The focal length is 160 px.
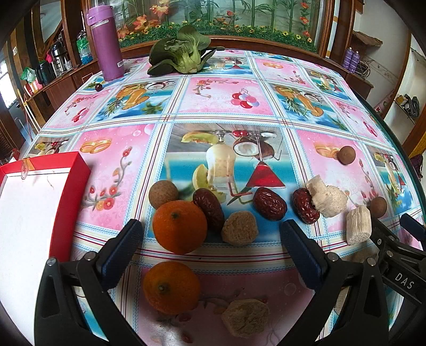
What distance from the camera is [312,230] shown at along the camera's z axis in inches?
4.27

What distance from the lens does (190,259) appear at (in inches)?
3.89

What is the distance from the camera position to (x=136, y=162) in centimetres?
14.7

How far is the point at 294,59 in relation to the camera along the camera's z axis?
1.146ft

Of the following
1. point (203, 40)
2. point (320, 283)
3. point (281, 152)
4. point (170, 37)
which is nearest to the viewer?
point (320, 283)

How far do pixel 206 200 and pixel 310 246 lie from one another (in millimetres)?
72

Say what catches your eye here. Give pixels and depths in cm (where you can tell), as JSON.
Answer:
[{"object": "red date", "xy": [208, 207], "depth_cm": 10.6}, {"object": "leafy green vegetable", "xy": [183, 55], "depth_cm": 23.8}, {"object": "red box", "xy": [68, 201]}, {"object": "round brown fruit", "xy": [162, 190], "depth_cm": 10.8}, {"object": "purple flask", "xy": [106, 42]}, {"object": "fruit-printed tablecloth", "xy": [221, 101], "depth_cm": 20.9}]

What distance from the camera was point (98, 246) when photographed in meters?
0.10

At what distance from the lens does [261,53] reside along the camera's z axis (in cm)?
36.0

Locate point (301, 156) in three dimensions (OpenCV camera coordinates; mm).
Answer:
(95, -20, 153)

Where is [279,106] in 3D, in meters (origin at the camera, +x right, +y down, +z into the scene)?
(0.097, -0.098, 0.206)

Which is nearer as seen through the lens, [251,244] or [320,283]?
[320,283]

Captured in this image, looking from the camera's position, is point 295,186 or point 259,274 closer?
point 259,274

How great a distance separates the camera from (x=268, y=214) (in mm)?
110

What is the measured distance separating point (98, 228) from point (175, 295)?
0.09 metres

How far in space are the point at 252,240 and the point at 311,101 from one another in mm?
269

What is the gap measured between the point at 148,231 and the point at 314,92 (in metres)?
0.37

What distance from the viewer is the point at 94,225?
0.11 metres
